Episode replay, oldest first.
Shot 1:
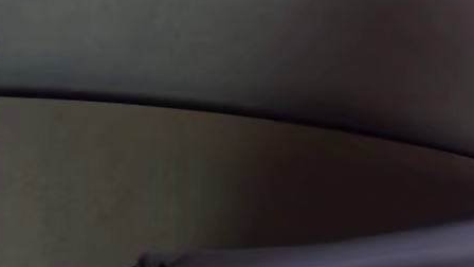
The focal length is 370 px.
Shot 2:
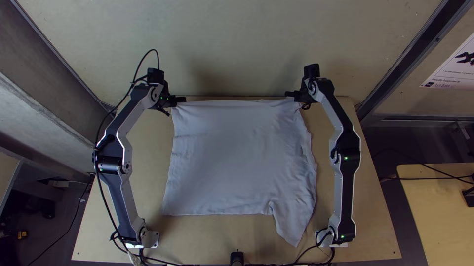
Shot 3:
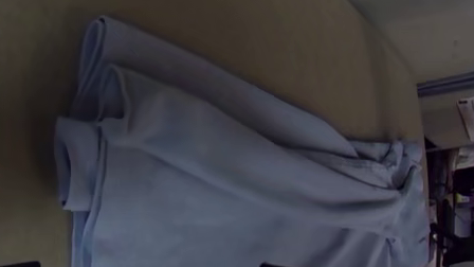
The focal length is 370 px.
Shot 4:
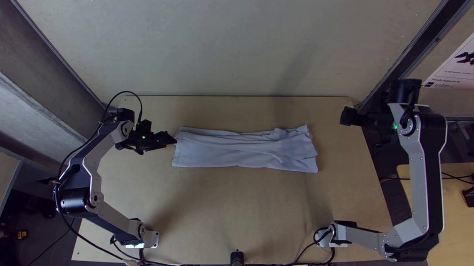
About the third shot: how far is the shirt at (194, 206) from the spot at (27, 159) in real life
0.10 metres
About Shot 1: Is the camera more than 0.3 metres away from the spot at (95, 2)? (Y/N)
N
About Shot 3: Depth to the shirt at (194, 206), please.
0.20 metres
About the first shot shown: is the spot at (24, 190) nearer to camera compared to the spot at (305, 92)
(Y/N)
Y
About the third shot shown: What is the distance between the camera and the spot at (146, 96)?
0.18 metres
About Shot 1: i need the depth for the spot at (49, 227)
0.19 metres
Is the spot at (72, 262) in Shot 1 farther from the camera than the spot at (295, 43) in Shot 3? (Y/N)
N
